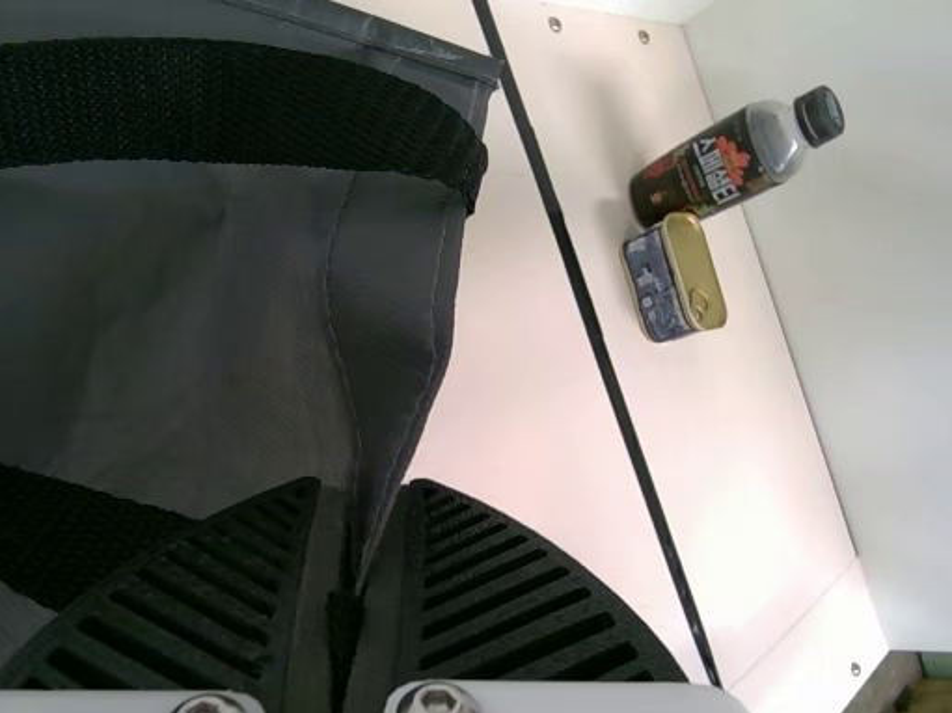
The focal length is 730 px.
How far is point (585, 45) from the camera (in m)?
0.647
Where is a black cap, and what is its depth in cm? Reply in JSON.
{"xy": [818, 110], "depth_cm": 50.9}
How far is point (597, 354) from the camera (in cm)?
57.6
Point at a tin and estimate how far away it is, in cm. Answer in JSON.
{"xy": [666, 261], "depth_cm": 58.2}
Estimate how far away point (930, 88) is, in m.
0.628
